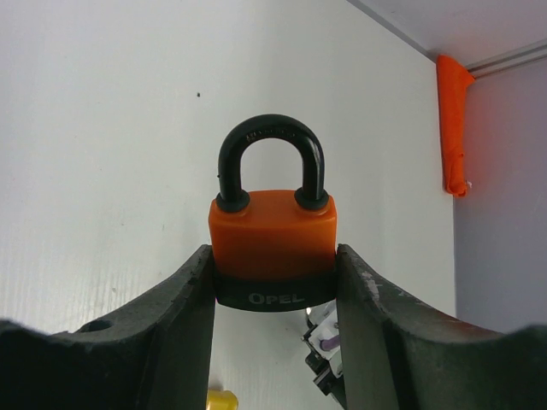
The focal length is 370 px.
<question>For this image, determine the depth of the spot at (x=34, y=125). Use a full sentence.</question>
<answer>Seen from the camera, the spot at (x=34, y=125) lies at a depth of 30 centimeters.</answer>
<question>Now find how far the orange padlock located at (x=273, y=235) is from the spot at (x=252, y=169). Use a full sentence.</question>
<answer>A string stretched from the spot at (x=252, y=169) to the orange padlock located at (x=273, y=235) would measure 32 centimeters.</answer>
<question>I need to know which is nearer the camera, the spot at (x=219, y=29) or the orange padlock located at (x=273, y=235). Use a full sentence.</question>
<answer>Of the spot at (x=219, y=29) and the orange padlock located at (x=273, y=235), the one in front from the camera's view is the orange padlock located at (x=273, y=235).</answer>
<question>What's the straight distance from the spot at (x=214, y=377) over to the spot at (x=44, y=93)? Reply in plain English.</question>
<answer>Straight-line distance, the spot at (x=214, y=377) to the spot at (x=44, y=93): 31 centimeters.</answer>
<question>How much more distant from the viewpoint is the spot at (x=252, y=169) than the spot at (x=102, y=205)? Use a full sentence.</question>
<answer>Measured from the camera, the spot at (x=252, y=169) sits behind the spot at (x=102, y=205) by 11 centimeters.</answer>
